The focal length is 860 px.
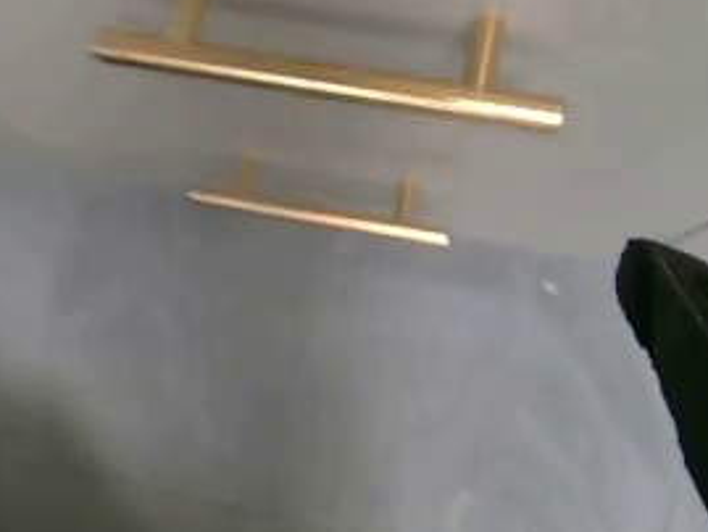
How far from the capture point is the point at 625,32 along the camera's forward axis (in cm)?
26.0

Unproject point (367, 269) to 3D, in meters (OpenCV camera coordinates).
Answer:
(0.009, 0.004, 0.732)

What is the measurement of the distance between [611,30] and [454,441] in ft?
1.653

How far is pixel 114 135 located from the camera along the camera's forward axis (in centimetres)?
47.0

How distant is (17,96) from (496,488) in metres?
0.484

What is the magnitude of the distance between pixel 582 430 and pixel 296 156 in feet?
1.297

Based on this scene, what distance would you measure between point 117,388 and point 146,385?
0.025 m

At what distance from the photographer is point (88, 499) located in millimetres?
701

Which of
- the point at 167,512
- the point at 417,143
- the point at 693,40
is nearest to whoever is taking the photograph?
the point at 693,40

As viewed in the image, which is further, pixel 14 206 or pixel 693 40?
pixel 14 206

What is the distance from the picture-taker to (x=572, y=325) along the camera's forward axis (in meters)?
0.732

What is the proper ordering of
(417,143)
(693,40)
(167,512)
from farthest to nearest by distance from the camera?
(167,512) > (417,143) > (693,40)

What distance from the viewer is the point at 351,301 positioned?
0.728 meters

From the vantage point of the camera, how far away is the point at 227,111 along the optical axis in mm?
394

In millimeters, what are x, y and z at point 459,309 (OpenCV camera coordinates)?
(84, 37, 730)

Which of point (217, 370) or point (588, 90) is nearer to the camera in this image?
point (588, 90)

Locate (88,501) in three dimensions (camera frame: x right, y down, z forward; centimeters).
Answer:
(-22.4, 19.9, 70.1)

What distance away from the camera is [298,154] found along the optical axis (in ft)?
1.446

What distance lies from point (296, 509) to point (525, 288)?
262mm

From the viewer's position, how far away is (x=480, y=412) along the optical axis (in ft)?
2.363

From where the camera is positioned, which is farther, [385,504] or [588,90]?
[385,504]

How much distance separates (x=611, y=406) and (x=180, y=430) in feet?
1.153

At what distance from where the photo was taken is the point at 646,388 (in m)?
0.733
